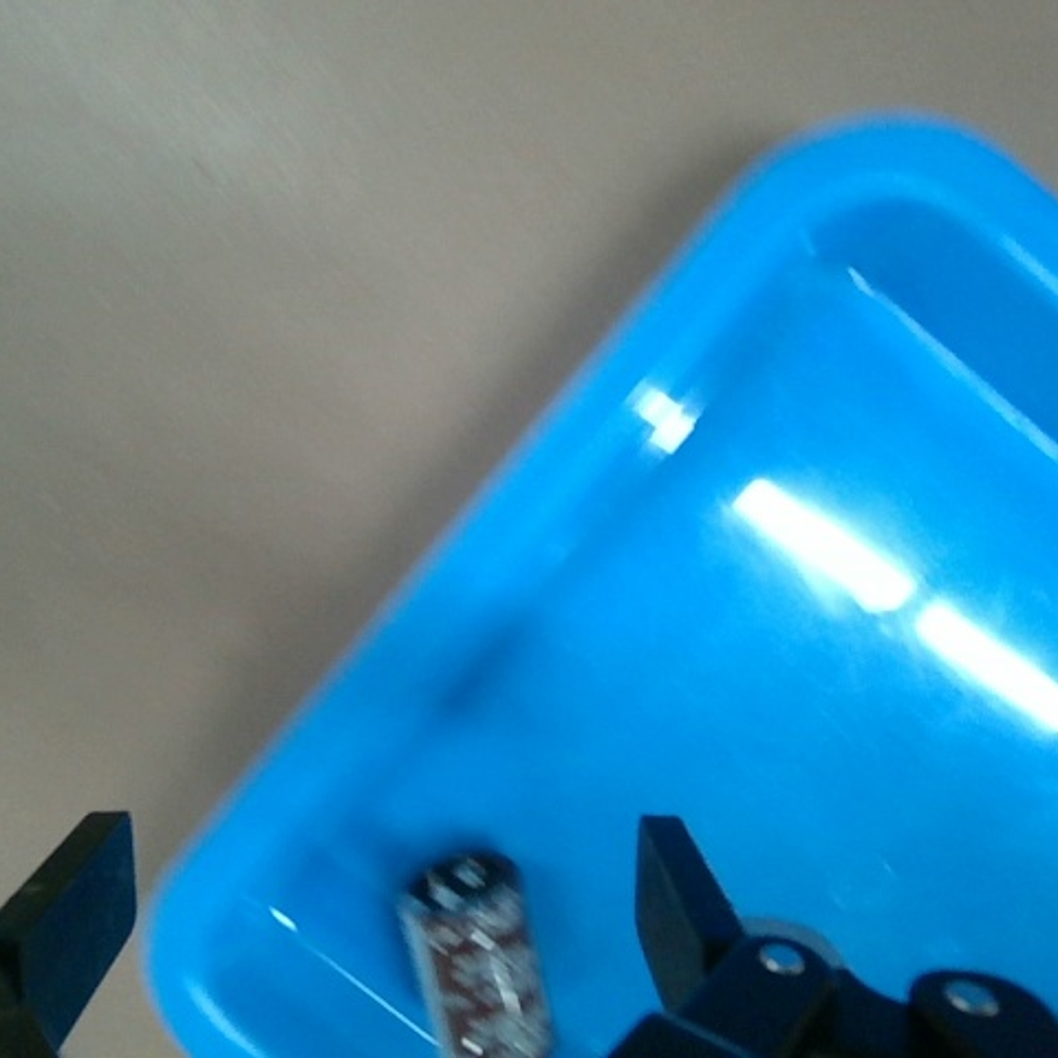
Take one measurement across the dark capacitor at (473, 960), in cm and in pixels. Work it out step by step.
True size ≈ 2.8 cm
Edge pixels: (418, 973), (533, 947)
Size in pixels = sqrt((533 - 418)^2 + (973 - 947)^2) = 118 px
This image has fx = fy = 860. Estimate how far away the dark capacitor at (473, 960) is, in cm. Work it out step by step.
Distance = focal length * true size / size in pixels = 860 * 2.8 / 118 = 20.4 cm
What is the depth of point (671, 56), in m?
0.190
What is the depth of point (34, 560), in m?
0.218
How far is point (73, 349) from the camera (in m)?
0.210
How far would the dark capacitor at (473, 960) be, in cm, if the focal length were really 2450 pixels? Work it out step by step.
Distance = focal length * true size / size in pixels = 2450 * 2.8 / 118 = 58.1 cm
